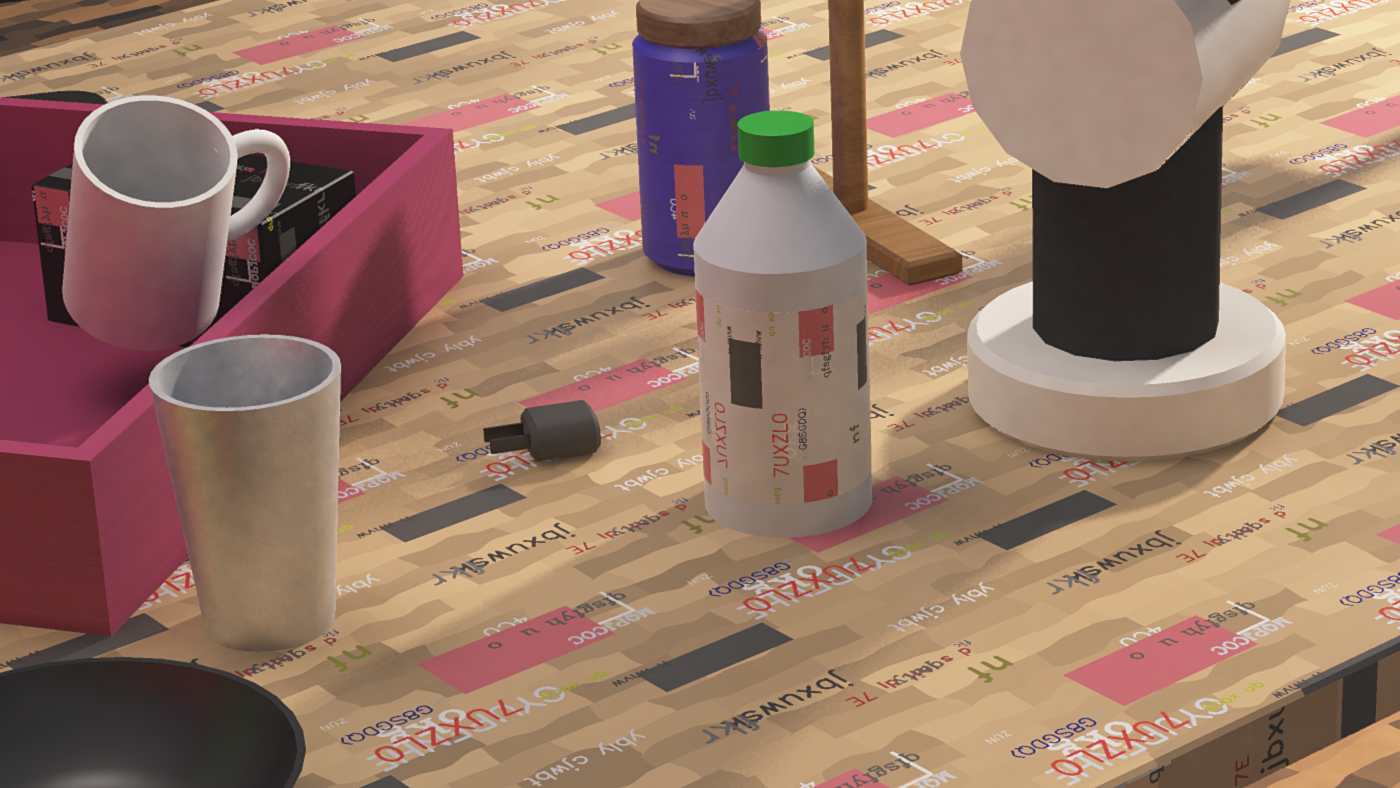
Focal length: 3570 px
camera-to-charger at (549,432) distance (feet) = 4.9
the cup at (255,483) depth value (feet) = 4.4
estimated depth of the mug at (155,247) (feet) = 4.9
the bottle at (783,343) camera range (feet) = 4.6
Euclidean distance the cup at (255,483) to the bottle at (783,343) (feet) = 0.7
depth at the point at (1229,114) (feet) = 6.2
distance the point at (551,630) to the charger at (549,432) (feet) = 0.5
